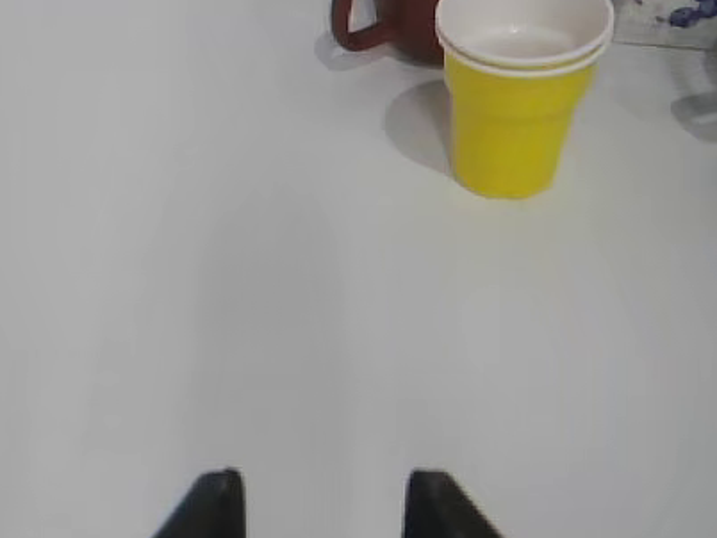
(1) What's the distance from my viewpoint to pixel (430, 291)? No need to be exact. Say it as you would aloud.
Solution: Thirty-seven centimetres
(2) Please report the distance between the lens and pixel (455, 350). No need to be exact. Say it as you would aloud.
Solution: Thirty-five centimetres
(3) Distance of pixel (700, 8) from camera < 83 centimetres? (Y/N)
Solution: Y
